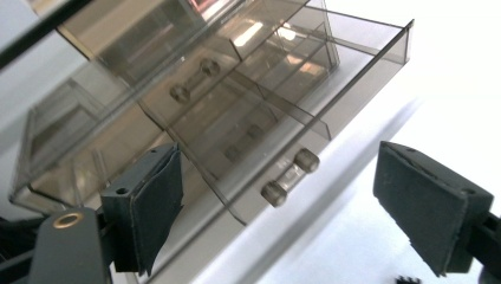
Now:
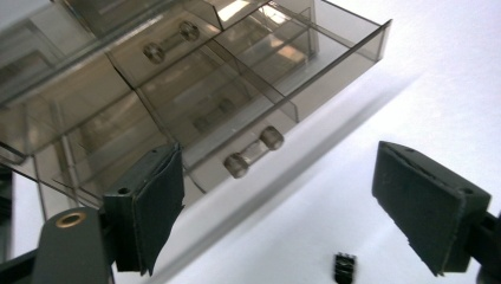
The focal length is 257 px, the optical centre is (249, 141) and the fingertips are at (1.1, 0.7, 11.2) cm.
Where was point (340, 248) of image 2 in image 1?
[400, 271]
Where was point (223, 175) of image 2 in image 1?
[262, 205]
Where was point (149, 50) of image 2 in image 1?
[175, 91]
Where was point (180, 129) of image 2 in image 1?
[212, 161]
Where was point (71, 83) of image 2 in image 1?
[110, 131]
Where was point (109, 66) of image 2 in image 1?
[140, 112]
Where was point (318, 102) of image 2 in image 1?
[349, 116]
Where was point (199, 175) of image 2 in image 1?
[237, 208]
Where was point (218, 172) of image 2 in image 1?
[256, 202]
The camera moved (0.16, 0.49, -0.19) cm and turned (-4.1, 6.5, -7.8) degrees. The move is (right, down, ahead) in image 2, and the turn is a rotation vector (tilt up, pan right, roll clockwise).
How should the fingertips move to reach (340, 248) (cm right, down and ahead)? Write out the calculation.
Match in image 1: (400, 271)
Lens distortion: small
Corrected for the turn = (400, 271) rotated by (4.1, -6.5, 7.8) degrees = (343, 258)
Shift in y = 258 - 248 = 10 px
Pixels from centre = 258 - 141 = 117 px
Depth = (focal length * move down - pixels from centre * move ahead) / shift = (257 * 0.49 - 117 * (-0.19)) / 10 = (125.93 - (-22.23)) / 10 = 148.16 / 10 = 14.8 cm
Right of the camera = (x - centre x) * depth / focal length = (340 - 249) * 14.8 / 257 = 5.2 cm
Down from the camera = (y - centre y) * depth / focal length = (248 - 141) * 14.8 / 257 = 6.2 cm
Offset = (right, down, depth) - fingertips = (5.2, 6.2, 14.8) - (1.1, 0.7, 11.2) = (4.1, 5.5, 3.6) cm
Is that point where the fingertips would close? no
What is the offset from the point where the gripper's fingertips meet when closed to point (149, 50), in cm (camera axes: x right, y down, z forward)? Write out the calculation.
Match in image 1: (175, 91)
Lens distortion: small
Corrected for the turn = (175, 91) rotated by (4.1, -6.5, 7.8) degrees = (150, 57)
Shift in y = 57 - 50 = 7 px, too small to triangulate
Depth by eye: about 14.9 cm
Right of the camera = (x - centre x) * depth / focal length = (149 - 249) * 14.9 / 257 = -5.8 cm
Down from the camera = (y - centre y) * depth / focal length = (50 - 141) * 14.9 / 257 = -5.3 cm
Offset = (right, down, depth) - fingertips = (-5.8, -5.3, 14.9) - (1.1, 0.7, 11.2) = (-6.9, -6.0, 3.7) cm
Is that point where the fingertips would close? no
